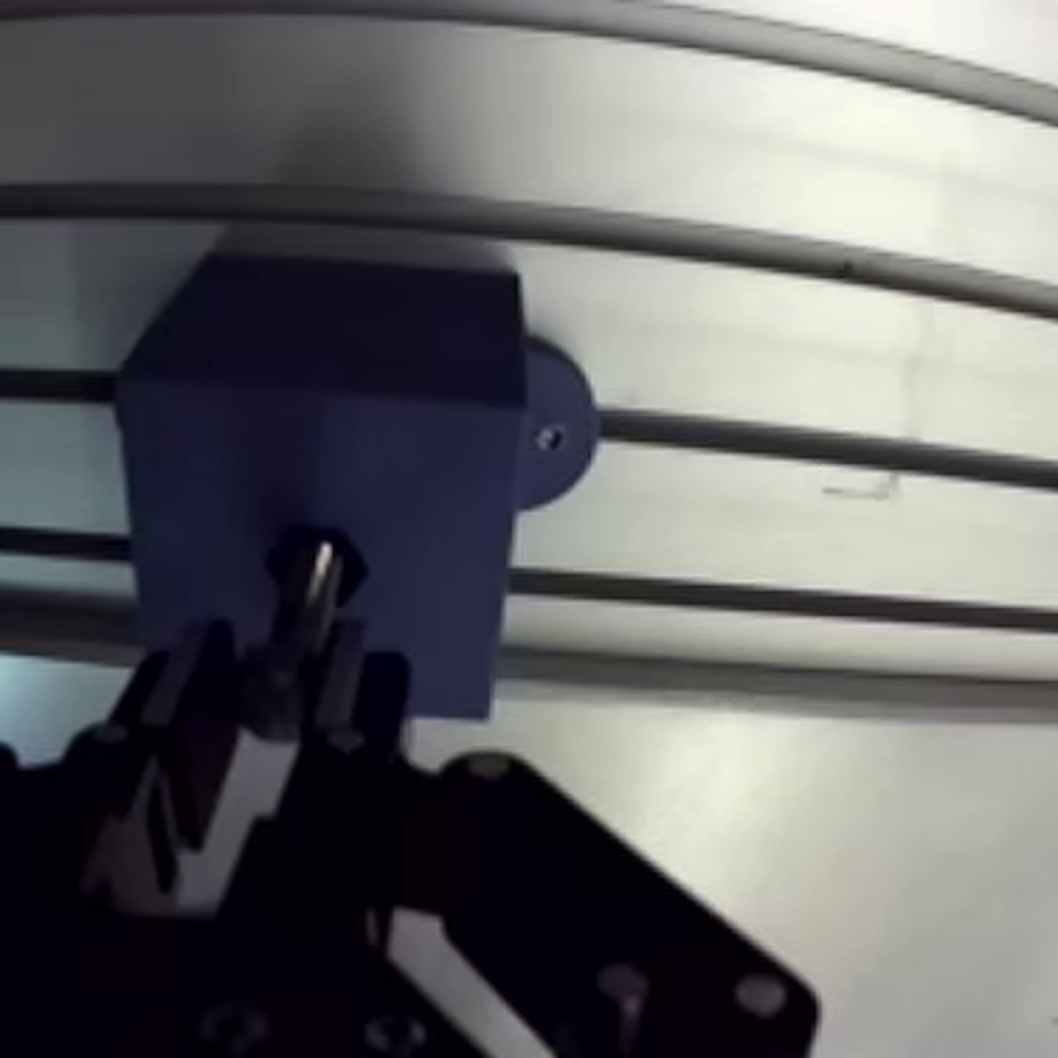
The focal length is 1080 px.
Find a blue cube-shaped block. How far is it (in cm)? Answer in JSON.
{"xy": [322, 372], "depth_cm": 19.3}
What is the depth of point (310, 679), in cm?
17.5
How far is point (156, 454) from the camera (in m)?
0.19
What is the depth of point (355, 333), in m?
0.21
